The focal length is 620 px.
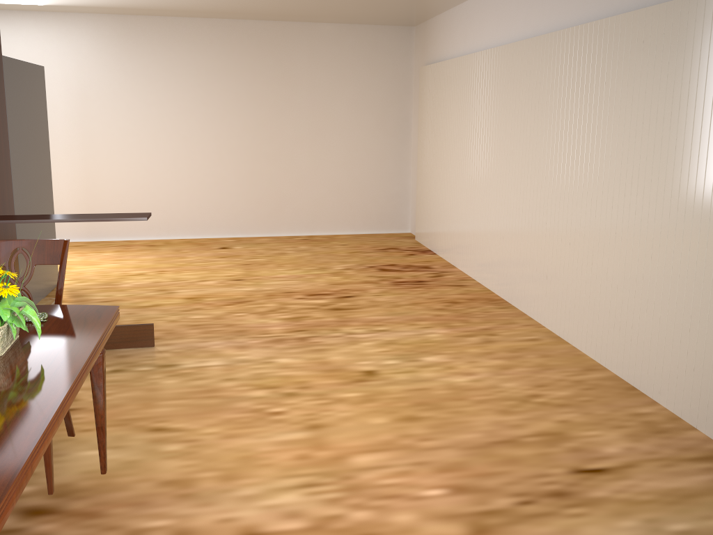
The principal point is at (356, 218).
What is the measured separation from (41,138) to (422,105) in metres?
3.79

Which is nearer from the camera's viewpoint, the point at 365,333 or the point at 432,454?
the point at 432,454

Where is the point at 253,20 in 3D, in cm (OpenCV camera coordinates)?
(-115, -220, 686)

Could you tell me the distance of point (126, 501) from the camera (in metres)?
2.24

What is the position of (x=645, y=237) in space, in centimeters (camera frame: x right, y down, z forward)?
(147, 10, 314)

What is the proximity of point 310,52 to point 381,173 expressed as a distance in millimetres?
1636

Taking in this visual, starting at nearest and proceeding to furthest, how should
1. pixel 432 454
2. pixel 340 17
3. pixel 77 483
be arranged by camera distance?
1. pixel 77 483
2. pixel 432 454
3. pixel 340 17

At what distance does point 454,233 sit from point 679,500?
12.2 ft

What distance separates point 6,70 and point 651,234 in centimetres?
402

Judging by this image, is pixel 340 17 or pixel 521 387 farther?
pixel 340 17

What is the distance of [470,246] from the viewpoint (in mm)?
5476

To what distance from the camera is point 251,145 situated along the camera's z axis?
23.2ft

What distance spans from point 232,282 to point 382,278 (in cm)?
130

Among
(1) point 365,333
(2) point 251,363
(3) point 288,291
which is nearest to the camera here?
(2) point 251,363

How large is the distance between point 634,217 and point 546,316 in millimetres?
1166

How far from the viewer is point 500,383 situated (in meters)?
3.27

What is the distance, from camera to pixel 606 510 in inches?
87.3

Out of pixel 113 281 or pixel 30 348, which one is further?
pixel 113 281

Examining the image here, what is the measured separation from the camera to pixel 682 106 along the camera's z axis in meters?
2.86

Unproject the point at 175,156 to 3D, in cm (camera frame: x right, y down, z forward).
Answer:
(-204, -70, 693)

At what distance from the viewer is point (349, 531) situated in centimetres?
209

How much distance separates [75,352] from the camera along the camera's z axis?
163cm

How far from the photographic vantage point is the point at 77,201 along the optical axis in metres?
6.80
